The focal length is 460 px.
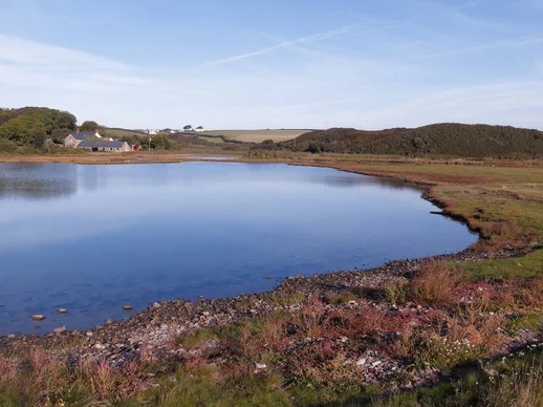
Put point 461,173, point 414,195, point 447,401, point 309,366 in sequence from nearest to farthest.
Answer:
point 447,401, point 309,366, point 414,195, point 461,173

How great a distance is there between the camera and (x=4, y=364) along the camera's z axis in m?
9.73

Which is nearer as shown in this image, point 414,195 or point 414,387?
point 414,387

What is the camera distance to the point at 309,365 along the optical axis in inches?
369

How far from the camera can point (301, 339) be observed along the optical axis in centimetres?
1130

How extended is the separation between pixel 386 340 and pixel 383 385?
212 cm

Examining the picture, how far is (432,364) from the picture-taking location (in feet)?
30.6

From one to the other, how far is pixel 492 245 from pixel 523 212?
1159 centimetres

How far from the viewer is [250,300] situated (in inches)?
627

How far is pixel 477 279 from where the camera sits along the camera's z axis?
16.4 metres

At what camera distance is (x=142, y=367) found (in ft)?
31.9

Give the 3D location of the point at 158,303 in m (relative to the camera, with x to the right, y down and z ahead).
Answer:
(-3.89, 3.45, 16.09)

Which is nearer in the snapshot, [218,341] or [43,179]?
[218,341]

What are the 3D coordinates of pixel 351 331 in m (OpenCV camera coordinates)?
(1.98, 3.17, 11.45)

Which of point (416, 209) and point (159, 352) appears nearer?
point (159, 352)

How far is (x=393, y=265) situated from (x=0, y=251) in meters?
19.3

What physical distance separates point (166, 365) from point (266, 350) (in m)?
2.20

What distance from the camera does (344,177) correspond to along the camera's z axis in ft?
251

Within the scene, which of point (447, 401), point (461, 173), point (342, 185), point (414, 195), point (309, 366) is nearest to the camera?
point (447, 401)

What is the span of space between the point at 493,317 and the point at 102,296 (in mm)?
13076

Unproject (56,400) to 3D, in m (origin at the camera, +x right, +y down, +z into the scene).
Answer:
(-3.72, 3.40, 8.10)

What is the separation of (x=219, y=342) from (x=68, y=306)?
709 centimetres

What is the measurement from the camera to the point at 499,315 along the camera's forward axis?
12037mm
